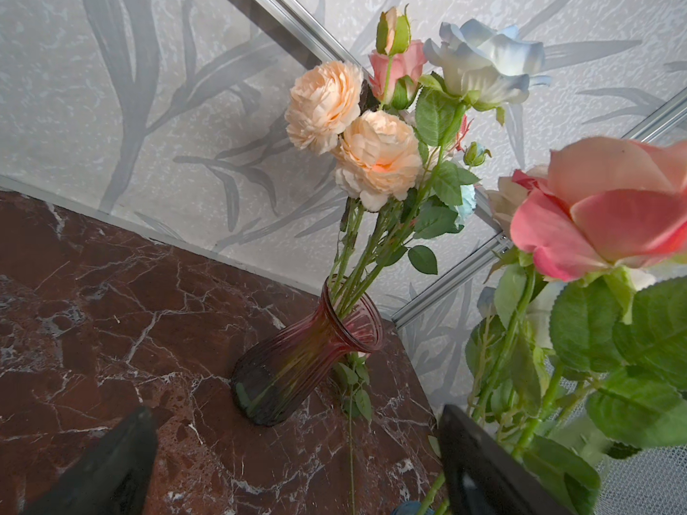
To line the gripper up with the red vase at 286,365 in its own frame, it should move 0.01m left and 0.24m down.
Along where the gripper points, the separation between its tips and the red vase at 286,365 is 0.24m.
